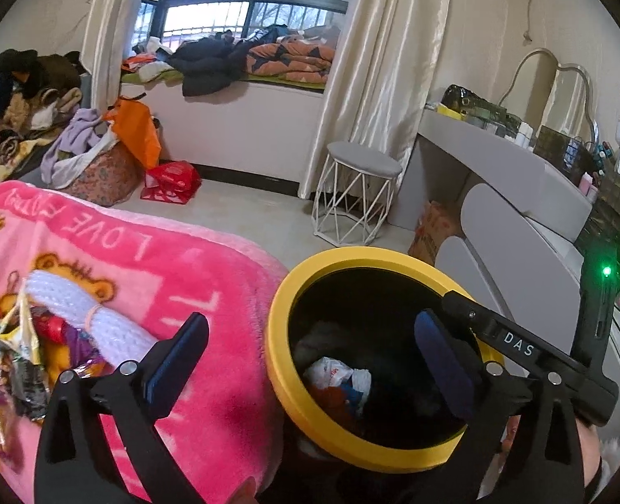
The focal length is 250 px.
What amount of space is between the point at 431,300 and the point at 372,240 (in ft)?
3.32

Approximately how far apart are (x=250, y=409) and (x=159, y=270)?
0.18 metres

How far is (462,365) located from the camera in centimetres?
6.9

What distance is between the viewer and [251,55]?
3.349ft

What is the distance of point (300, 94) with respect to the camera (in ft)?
3.77

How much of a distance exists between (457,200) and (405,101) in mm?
653

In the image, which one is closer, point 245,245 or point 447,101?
point 245,245

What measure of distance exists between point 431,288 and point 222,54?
1.45 m

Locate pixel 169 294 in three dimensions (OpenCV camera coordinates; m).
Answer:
(-0.143, 0.045, 0.229)

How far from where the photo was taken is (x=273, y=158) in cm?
138.8

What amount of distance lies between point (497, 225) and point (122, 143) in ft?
5.32

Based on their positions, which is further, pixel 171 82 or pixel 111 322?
pixel 171 82

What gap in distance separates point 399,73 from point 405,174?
0.56m

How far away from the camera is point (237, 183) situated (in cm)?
149.7

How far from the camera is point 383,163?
103.4cm

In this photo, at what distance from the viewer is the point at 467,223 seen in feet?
2.18

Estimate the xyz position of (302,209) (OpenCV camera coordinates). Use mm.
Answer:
(-43, -239, 1433)

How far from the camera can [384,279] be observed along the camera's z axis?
1.081ft

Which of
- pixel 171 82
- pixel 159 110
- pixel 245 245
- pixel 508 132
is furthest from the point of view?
pixel 159 110

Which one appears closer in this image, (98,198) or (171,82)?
(98,198)

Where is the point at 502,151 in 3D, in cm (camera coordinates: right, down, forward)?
(52.7, -26.9, 50.2)

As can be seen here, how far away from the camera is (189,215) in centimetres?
118.4

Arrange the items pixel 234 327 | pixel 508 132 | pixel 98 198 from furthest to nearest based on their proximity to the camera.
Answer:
pixel 98 198 > pixel 508 132 > pixel 234 327
